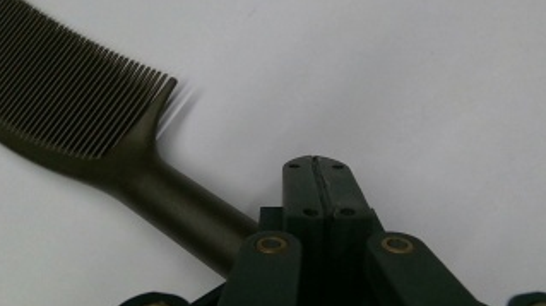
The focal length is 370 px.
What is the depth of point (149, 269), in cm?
11.9
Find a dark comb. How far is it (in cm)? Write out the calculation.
Pixel: (67, 100)
Edges: (79, 179), (145, 67)
Apparent size = sqrt((145 - 79)^2 + (179 - 67)^2) = 130 px
Physical size ≈ 4.7 cm
Distance = focal length * physical size / apparent size = 370 * 4.7 / 130 = 13.4 cm
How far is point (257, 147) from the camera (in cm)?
12.3
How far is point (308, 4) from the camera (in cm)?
13.4
